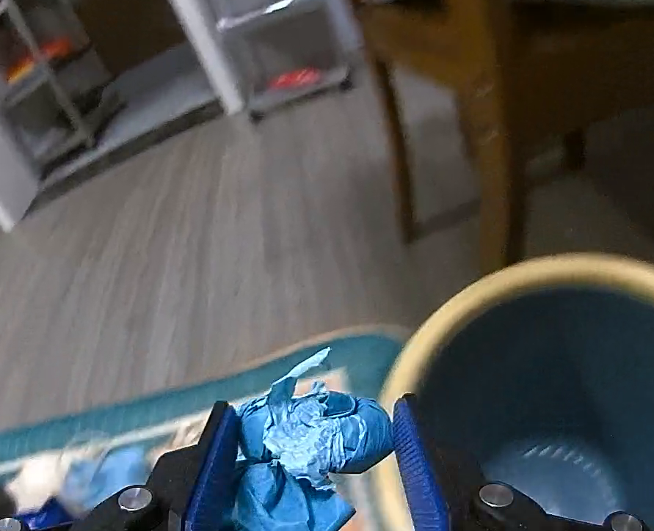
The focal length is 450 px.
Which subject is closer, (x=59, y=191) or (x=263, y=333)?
(x=263, y=333)

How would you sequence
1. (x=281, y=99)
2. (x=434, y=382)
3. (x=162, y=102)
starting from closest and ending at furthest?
(x=434, y=382), (x=281, y=99), (x=162, y=102)

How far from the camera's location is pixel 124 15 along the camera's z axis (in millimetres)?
2682

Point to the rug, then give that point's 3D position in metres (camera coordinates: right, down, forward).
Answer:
(142, 414), at (-0.165, 0.131, 0.364)

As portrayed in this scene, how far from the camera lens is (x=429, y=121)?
3.451ft

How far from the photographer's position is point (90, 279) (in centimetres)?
104.0

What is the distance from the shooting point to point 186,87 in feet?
6.838

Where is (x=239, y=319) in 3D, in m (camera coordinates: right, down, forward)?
(-0.150, 0.092, 0.765)

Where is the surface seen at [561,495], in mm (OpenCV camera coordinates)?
(259, 246, 399)

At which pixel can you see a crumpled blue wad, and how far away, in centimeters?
(299, 477), 9.7 centimeters

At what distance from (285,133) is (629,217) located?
91.4 cm

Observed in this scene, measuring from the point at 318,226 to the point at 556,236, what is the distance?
0.447 m

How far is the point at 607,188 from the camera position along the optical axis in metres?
0.713

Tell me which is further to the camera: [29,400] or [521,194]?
[29,400]

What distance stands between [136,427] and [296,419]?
0.313 m

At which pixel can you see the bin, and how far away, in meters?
[597, 279], 0.290 meters

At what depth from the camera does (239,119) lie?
1447mm

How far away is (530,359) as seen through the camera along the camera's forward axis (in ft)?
1.156

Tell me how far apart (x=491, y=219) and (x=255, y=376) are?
0.798 ft

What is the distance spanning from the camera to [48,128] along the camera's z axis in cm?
205.5
